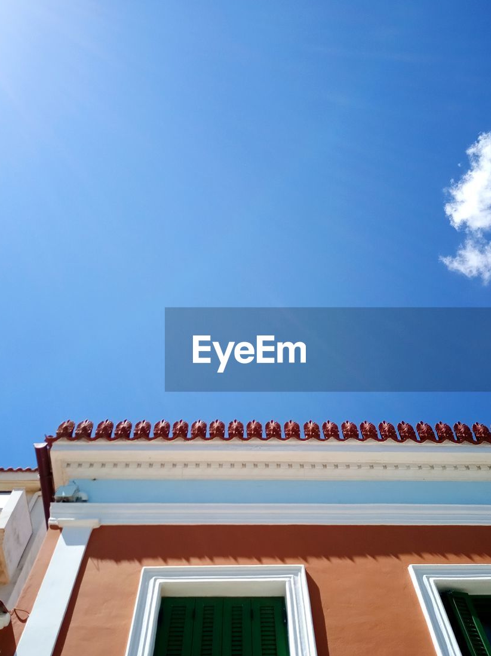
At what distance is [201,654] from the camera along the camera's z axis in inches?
191

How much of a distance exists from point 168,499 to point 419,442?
3.38 metres

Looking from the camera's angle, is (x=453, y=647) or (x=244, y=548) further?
(x=244, y=548)

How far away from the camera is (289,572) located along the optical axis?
17.8 feet

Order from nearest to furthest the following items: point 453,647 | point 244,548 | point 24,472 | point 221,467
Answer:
1. point 453,647
2. point 244,548
3. point 221,467
4. point 24,472

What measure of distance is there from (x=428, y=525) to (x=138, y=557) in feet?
10.9

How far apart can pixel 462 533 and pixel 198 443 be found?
11.1ft

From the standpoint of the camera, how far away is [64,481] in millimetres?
6788

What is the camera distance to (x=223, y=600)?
5367 millimetres

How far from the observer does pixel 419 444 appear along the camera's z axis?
276 inches

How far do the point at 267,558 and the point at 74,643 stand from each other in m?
2.06

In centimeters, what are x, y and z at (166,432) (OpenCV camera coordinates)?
(-106, 141, 701)

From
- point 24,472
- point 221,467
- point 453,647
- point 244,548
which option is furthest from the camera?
point 24,472

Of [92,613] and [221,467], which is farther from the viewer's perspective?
[221,467]

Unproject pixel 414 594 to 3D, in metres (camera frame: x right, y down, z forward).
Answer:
(1.73, 2.73, 5.26)

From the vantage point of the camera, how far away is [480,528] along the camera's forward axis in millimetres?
6065

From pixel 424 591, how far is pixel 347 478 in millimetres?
1782

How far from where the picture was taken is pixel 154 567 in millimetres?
5465

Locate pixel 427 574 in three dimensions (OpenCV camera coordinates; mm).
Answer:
(1918, 2613, 5441)

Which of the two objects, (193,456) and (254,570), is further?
(193,456)

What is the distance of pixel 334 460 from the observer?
6865mm

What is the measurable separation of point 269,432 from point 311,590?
2216mm

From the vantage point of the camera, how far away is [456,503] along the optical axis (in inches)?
258
